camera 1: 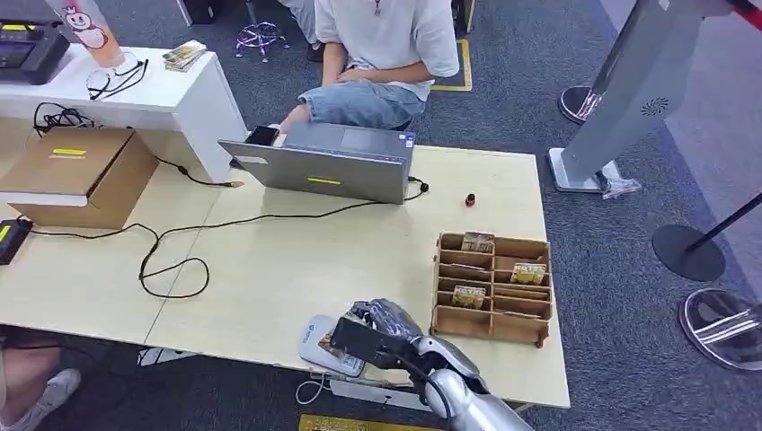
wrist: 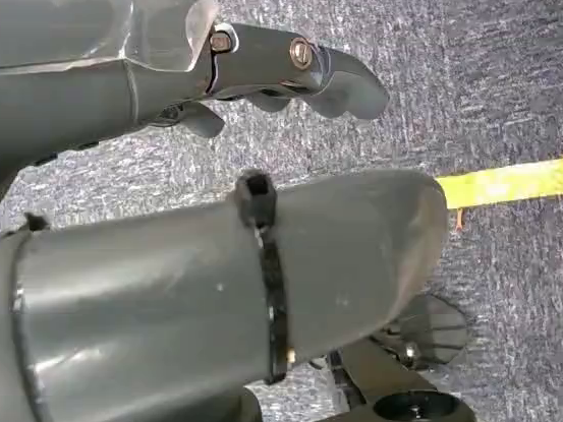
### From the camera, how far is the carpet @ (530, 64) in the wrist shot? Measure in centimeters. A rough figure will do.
54

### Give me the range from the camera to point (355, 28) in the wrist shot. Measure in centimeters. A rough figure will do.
63

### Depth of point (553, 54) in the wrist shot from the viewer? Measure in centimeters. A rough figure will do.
53

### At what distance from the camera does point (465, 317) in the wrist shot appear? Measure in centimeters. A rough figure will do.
57

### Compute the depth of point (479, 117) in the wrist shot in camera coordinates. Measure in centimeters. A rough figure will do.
57

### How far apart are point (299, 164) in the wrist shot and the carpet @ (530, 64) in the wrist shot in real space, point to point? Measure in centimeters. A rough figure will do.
33

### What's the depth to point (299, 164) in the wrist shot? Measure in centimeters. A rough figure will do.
67

